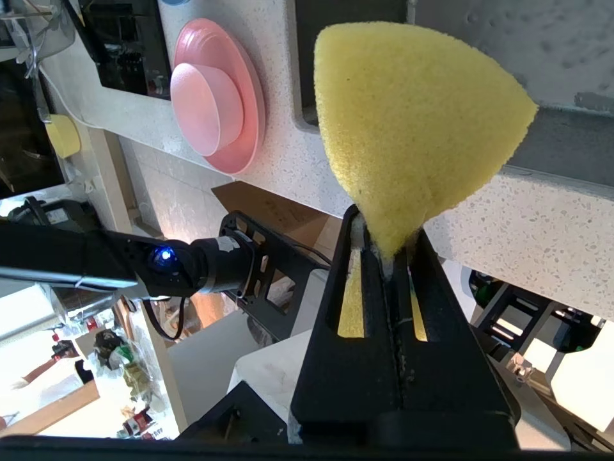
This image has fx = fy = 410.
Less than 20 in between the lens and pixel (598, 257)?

Yes.

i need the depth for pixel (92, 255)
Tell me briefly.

Around 19.3 in.

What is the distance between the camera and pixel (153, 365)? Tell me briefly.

About 59.3 in.

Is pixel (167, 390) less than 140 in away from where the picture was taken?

Yes.

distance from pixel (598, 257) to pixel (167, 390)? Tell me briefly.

About 59.3 in.

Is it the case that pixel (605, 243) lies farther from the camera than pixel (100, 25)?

No.

